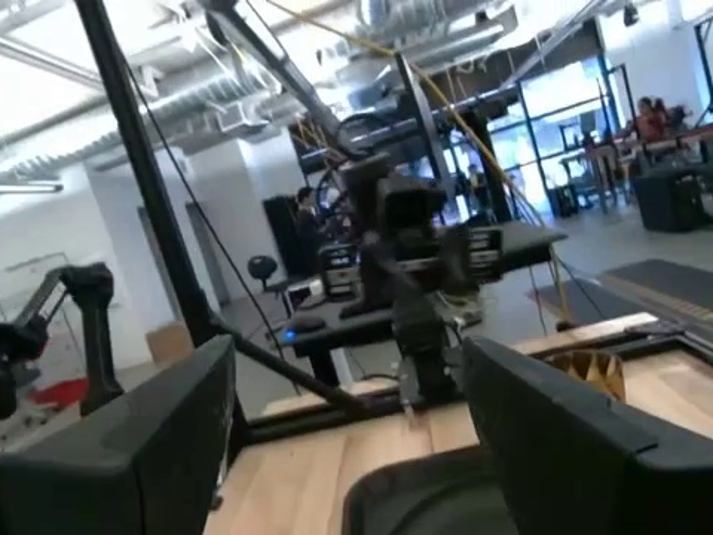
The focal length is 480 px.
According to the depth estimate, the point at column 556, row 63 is 5.41 m from the camera.
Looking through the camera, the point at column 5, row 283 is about 4.84 m away.
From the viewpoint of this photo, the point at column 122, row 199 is 5.27 m away.
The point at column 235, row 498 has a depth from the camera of 0.68 m.
